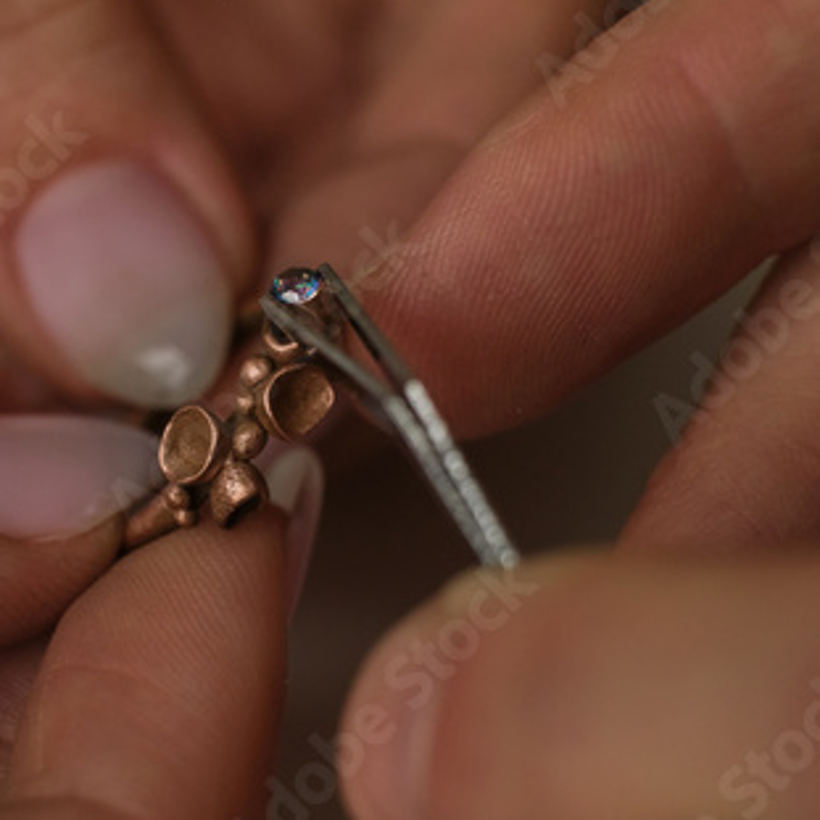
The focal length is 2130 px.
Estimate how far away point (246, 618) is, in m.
0.139
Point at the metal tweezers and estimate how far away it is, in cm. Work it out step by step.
Position in the image: (402, 415)
Endpoints: (270, 296), (518, 562)
Size in pixels = sqrt((518 - 270)**2 + (562 - 296)**2) = 364 px
Physical size ~ 2.1 cm
Distance from the camera = focal length * physical size / size in pixels = 2130 * 2.1 / 364 = 12.3 cm
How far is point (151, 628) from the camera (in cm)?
13.9
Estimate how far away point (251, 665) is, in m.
0.138
